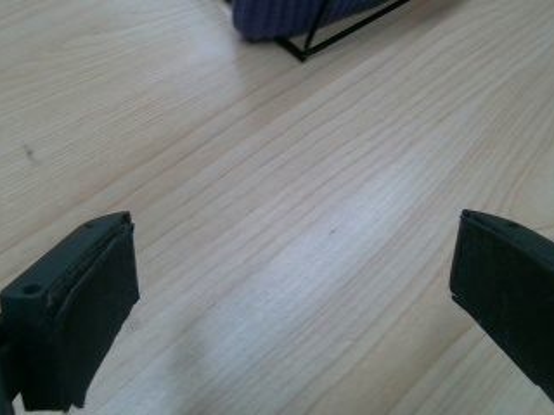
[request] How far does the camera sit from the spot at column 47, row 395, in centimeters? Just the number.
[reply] 6.1
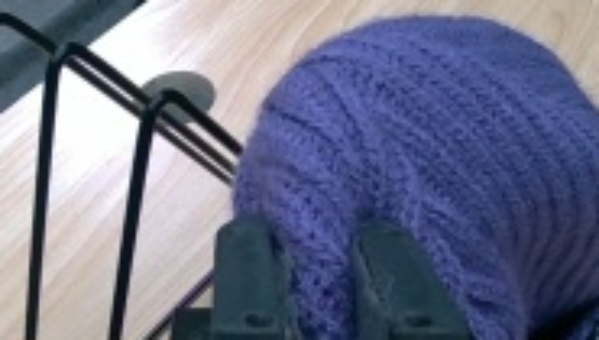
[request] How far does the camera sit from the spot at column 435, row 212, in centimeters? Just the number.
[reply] 11.6
